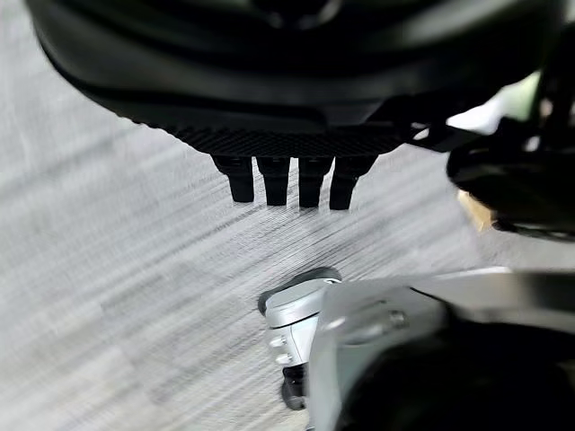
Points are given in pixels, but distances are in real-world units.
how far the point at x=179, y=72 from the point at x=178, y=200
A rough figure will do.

That's roughly 60 centimeters.

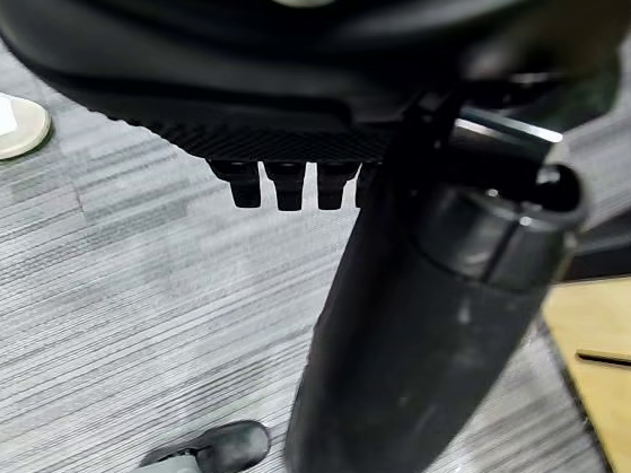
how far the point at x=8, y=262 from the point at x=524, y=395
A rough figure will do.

That's roughly 89 centimeters.

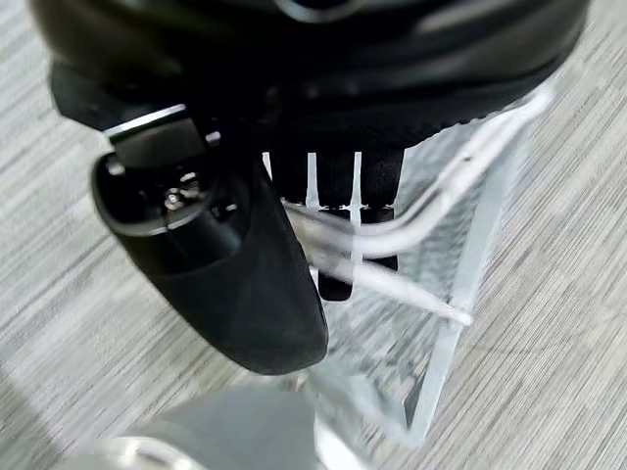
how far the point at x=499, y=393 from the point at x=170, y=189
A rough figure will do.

That's roughly 70 centimeters.

